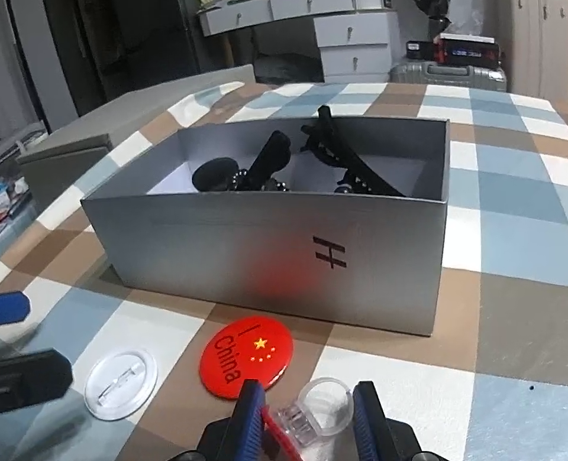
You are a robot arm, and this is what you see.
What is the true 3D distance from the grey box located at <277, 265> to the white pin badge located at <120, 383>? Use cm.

9.3 cm

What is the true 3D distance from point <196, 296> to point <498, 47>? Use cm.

144.1 cm

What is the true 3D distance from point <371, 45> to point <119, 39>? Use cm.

163.1 cm

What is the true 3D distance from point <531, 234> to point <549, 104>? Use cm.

38.7 cm

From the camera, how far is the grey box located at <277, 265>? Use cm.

Roughly 15.2 cm from the viewpoint.

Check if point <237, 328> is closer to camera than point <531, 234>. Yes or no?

Yes

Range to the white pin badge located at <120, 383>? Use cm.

Maybe 14.9 cm.

